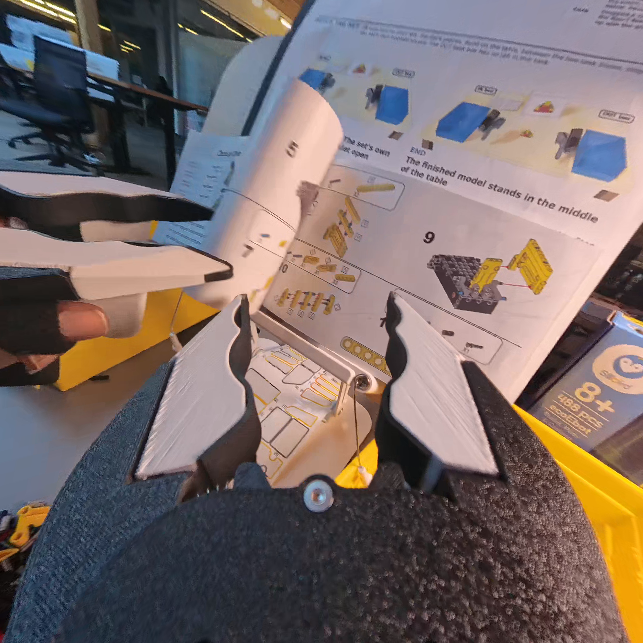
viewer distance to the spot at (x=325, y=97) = 21.9 cm
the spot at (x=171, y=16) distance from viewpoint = 444.4 cm
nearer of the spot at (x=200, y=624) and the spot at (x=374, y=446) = the spot at (x=200, y=624)
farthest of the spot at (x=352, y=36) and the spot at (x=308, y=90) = the spot at (x=352, y=36)
